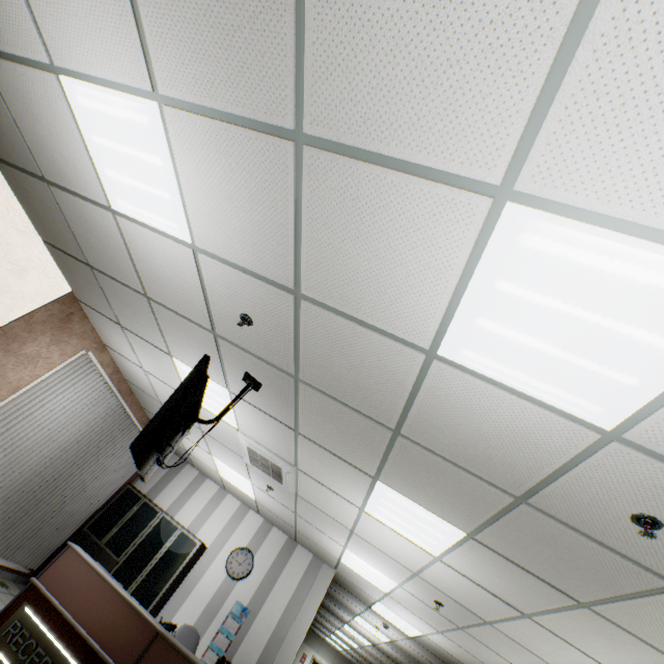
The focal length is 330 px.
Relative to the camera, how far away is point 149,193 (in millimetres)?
2541

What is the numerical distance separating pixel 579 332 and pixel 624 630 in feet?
10.2

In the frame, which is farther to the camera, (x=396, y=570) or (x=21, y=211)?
(x=396, y=570)

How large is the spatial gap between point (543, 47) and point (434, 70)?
35cm

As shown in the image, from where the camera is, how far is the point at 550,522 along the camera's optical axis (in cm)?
244

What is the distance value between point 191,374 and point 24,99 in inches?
101

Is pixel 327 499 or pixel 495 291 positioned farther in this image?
pixel 327 499

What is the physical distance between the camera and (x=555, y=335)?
5.20ft

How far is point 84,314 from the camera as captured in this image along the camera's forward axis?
5219 mm

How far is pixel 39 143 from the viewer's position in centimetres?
292

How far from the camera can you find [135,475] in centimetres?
791

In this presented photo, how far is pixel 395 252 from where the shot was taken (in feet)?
5.77

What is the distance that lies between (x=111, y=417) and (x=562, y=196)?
24.8 ft

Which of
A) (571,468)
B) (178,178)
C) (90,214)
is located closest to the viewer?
(571,468)

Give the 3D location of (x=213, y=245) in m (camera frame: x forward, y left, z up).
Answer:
(2.52, 0.90, 0.66)

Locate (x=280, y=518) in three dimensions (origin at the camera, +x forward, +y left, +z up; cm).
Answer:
(677, 105, -380)

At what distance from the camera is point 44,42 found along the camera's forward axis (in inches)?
85.7

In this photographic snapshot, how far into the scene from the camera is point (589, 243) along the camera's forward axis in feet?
4.25

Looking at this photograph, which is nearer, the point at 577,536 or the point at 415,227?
the point at 415,227

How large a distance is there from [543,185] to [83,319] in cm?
617

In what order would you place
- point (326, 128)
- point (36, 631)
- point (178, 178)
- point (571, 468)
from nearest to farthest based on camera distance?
1. point (326, 128)
2. point (571, 468)
3. point (178, 178)
4. point (36, 631)

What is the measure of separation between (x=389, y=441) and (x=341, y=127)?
241 cm

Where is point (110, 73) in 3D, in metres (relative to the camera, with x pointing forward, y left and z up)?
(2.03, 1.35, 1.58)
